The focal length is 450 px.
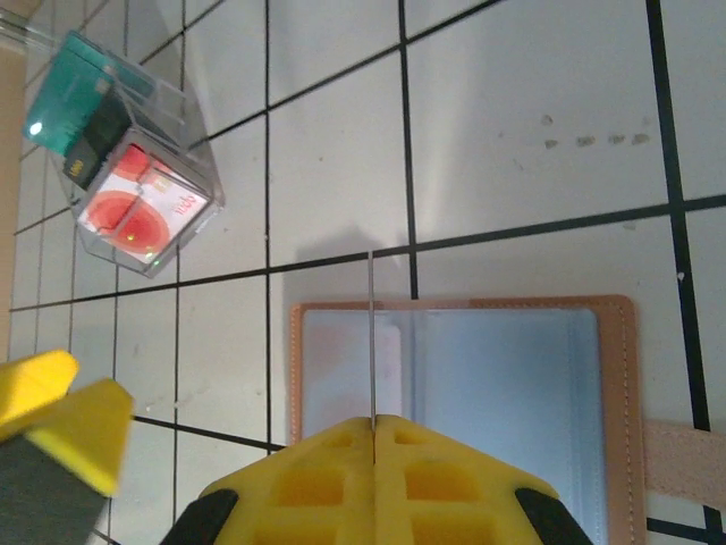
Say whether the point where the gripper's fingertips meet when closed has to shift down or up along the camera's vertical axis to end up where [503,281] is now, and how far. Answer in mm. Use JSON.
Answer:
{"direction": "up", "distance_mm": 33}

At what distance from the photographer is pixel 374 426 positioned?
0.085 metres

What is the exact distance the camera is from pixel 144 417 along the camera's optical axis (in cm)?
34.1

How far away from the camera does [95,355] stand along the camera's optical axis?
0.402 meters

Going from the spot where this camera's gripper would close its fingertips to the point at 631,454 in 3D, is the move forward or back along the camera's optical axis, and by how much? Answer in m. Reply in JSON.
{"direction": "forward", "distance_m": 0.050}

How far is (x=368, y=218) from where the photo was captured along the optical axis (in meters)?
0.220

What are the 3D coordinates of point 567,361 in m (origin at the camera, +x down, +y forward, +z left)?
(0.029, 0.155, -0.071)

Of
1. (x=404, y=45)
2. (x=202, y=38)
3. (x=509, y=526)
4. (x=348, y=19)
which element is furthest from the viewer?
(x=202, y=38)

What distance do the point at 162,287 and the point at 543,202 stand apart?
0.917 feet

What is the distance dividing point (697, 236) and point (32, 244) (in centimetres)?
64.0

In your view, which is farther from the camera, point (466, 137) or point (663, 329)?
point (466, 137)

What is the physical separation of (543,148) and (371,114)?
0.296ft

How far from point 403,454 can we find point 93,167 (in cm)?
32.6

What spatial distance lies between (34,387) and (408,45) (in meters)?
0.255

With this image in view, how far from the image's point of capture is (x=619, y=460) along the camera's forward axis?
14.4 centimetres

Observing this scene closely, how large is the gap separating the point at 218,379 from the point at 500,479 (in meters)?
0.251

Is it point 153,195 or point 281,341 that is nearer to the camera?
point 281,341

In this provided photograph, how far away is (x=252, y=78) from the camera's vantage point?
0.942 feet

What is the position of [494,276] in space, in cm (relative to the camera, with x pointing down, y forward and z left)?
(0.0, 17.9, -5.2)

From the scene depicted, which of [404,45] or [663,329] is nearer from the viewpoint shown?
[663,329]

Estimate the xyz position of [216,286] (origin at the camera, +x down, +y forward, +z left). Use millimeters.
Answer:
(6, 296, 97)

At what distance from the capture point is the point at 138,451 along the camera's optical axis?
34.3cm

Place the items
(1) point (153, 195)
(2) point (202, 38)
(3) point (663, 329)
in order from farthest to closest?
(2) point (202, 38) → (1) point (153, 195) → (3) point (663, 329)

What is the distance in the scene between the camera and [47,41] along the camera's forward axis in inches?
21.95

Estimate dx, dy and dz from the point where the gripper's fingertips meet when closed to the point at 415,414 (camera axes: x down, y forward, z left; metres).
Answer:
(0.024, 0.096, -0.020)

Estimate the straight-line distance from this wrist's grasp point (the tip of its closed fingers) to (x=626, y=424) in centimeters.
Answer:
9.9

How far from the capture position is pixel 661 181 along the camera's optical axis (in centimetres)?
14.6
